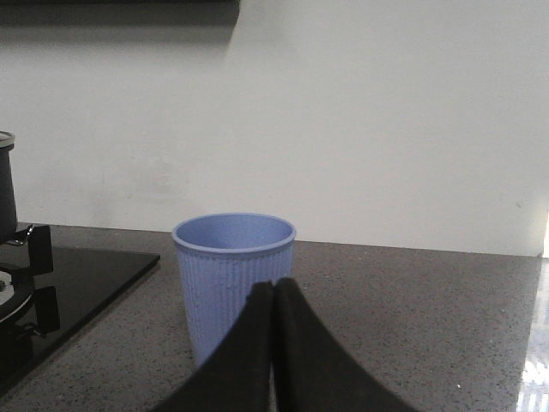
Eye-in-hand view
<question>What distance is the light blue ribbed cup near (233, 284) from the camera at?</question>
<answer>approx. 24.9cm</answer>
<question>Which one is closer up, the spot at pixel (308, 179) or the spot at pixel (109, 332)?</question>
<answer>the spot at pixel (109, 332)</answer>
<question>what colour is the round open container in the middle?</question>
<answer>It's a light periwinkle blue.</answer>
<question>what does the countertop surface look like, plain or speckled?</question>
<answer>The countertop has a fine speckled texture.</answer>
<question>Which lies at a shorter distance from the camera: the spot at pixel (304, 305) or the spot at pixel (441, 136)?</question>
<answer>the spot at pixel (304, 305)</answer>
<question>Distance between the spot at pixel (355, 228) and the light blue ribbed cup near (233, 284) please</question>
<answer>approx. 35.2cm</answer>
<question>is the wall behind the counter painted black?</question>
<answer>No, the wall is white.</answer>
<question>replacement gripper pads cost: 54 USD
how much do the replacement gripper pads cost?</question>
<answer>The replacement gripper pads cost 54 USD.</answer>
